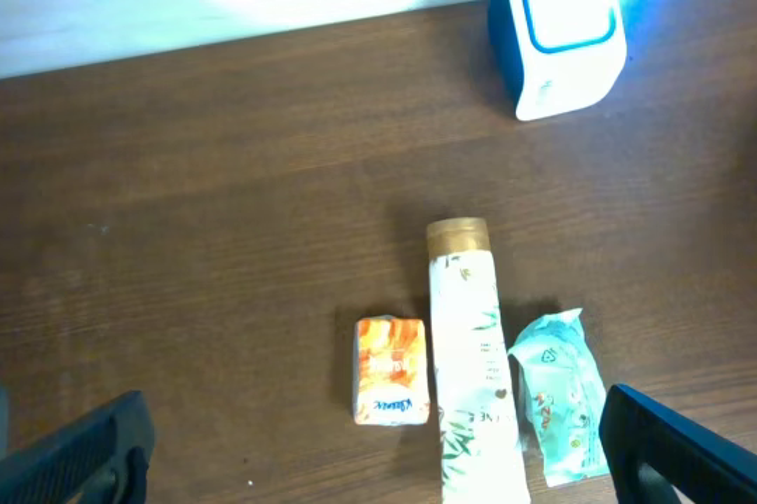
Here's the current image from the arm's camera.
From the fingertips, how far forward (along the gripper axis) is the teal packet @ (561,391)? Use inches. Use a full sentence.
The gripper's remaining advance to be level with the teal packet @ (561,391) is 6.6 in.
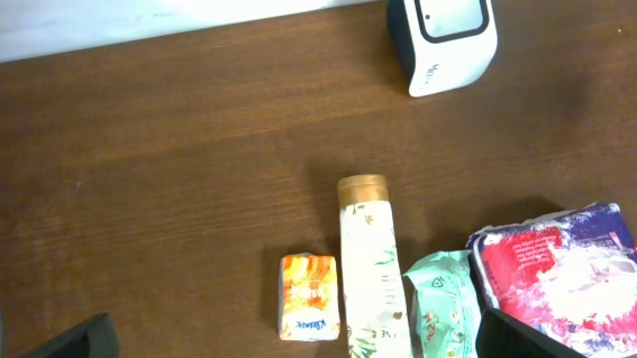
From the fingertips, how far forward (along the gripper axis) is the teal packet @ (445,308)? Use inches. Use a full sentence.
The gripper's remaining advance to be level with the teal packet @ (445,308) is 6.8 in.
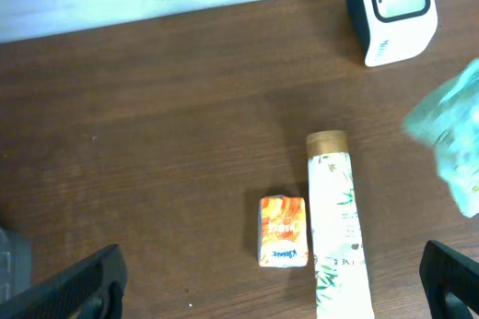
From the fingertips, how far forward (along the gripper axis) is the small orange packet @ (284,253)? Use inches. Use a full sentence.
The gripper's remaining advance to be level with the small orange packet @ (284,253) is 7.1 in.
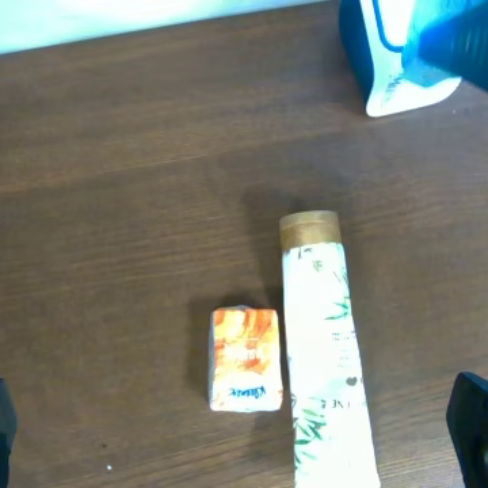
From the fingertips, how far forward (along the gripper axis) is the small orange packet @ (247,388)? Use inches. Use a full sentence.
The gripper's remaining advance to be level with the small orange packet @ (247,388) is 7.1 in.
